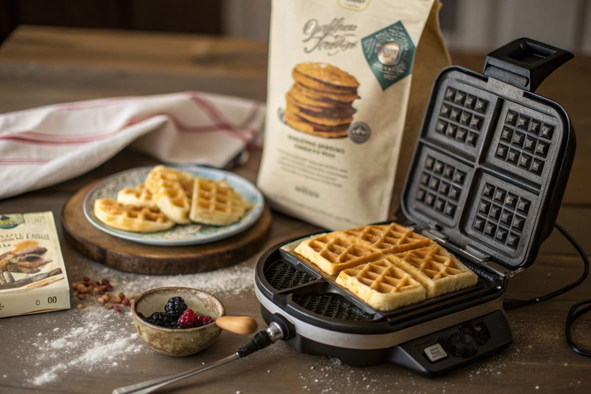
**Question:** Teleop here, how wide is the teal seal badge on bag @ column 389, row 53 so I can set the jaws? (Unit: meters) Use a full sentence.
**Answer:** A grasp on the teal seal badge on bag @ column 389, row 53 requires a jaw opening of about 0.076 m.

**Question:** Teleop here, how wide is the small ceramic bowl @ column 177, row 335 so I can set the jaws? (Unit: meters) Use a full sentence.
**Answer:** A grasp on the small ceramic bowl @ column 177, row 335 requires a jaw opening of about 0.093 m.

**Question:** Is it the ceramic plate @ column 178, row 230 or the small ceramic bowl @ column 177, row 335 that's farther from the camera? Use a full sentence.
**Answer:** Between the ceramic plate @ column 178, row 230 and the small ceramic bowl @ column 177, row 335, the one lying at greater depth is the ceramic plate.

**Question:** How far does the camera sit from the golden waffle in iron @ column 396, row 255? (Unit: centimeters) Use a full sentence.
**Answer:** From the lens, the golden waffle in iron @ column 396, row 255 is about 111.0 cm away.

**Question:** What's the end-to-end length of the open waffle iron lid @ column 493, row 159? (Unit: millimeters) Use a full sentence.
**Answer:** At full length, the open waffle iron lid @ column 493, row 159 measures close to 252 mm.

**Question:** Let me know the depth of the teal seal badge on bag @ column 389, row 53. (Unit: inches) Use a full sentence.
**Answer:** The teal seal badge on bag @ column 389, row 53 lies at roughly 47.6 in from the camera.

